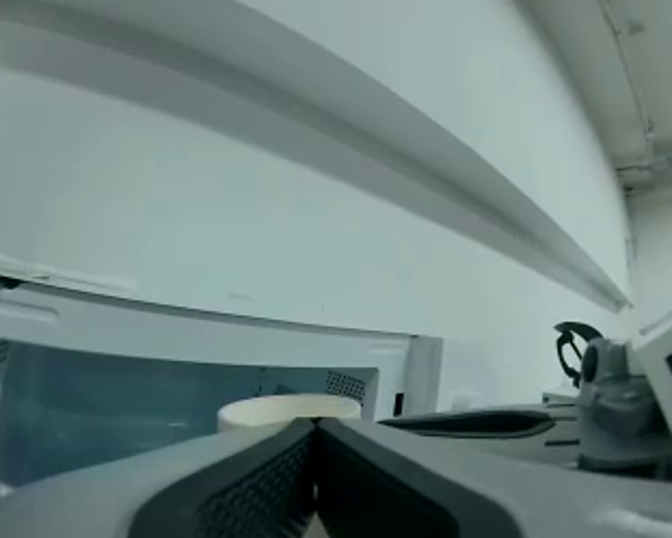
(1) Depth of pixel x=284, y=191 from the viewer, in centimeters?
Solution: 63.3
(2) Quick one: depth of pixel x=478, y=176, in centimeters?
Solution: 92.9
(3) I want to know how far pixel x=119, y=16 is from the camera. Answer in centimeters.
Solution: 42.0
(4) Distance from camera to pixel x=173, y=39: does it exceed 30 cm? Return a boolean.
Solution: true
